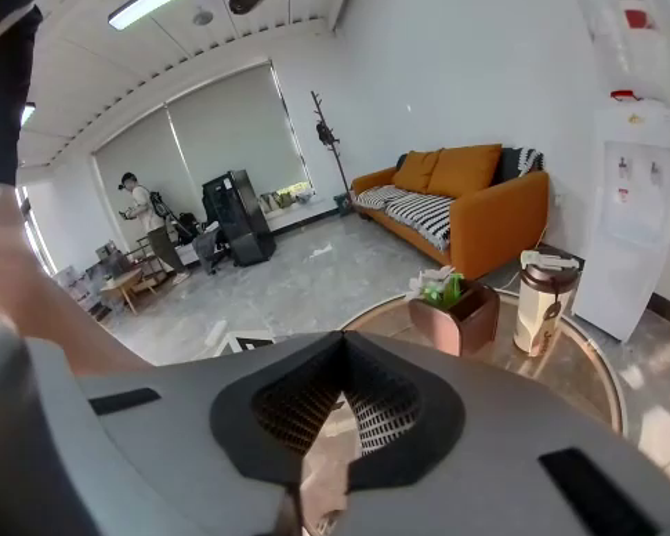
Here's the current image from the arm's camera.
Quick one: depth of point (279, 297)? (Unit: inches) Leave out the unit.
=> 66.0
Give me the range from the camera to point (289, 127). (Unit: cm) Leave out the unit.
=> 256.7
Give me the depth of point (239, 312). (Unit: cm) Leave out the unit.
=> 166.7
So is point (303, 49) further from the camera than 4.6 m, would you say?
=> No
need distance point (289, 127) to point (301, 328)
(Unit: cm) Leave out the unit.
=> 274.1
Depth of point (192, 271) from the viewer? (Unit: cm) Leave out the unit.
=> 296.8
